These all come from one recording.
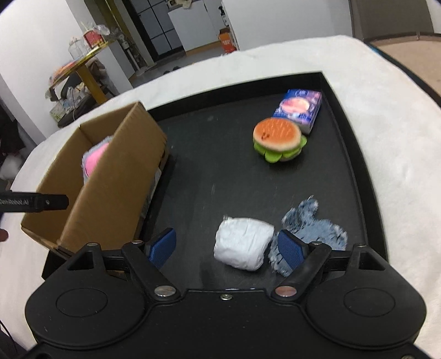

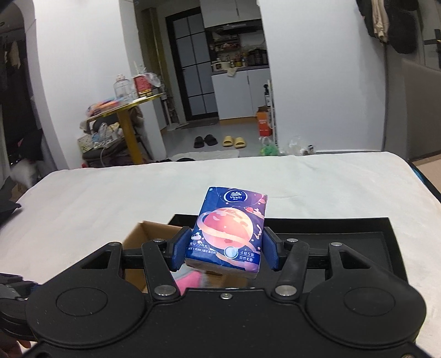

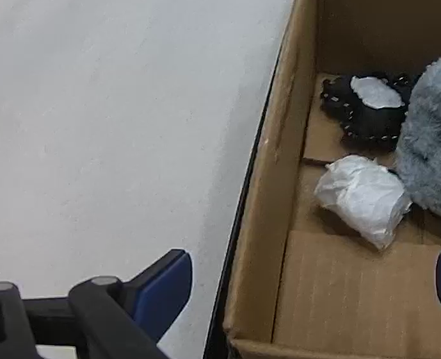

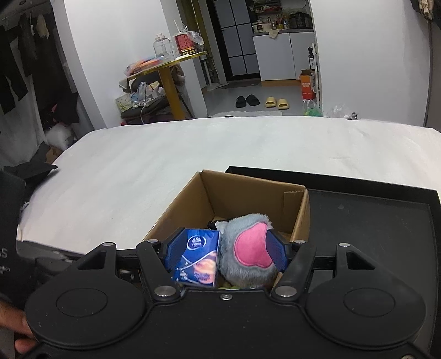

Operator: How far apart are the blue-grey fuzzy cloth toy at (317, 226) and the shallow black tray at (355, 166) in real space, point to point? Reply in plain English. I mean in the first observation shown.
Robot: Roughly 2.9 inches in a straight line.
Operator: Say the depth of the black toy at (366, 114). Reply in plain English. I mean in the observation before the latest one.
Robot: The depth is 8.8 inches.
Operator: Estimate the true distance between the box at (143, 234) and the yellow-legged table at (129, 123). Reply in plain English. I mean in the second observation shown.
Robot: Roughly 39.4 inches in a straight line.
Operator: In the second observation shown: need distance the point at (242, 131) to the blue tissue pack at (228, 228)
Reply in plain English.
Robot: That's roughly 83.1 inches.
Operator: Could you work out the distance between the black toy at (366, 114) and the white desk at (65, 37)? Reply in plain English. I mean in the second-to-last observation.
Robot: About 9.6 inches.
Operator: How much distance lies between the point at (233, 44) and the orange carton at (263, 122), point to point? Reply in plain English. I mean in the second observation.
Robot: approx 52.1 inches
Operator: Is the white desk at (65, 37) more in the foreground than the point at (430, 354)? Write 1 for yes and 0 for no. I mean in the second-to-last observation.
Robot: 0
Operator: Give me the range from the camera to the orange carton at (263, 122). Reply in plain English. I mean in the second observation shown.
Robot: 74.3 inches, roughly.
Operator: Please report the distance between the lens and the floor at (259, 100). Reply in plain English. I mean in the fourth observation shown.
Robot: That's 74.5 inches.
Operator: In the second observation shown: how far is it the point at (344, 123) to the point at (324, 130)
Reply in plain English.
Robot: roughly 6.3 inches
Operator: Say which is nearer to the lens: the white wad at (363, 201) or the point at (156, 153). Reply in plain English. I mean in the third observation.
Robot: The white wad at (363, 201), by the look of it.
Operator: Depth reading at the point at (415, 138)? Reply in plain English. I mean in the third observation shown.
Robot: That's 7.6 inches.
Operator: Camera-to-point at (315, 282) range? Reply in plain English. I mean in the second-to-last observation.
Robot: I'd say 8.1 inches.
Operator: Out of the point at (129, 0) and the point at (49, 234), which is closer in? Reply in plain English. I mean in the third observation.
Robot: Going with the point at (49, 234).
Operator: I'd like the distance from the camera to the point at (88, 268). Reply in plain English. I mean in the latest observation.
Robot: Roughly 2.9 inches.
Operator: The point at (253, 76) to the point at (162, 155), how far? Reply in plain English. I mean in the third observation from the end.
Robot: The distance is about 53.8 inches.
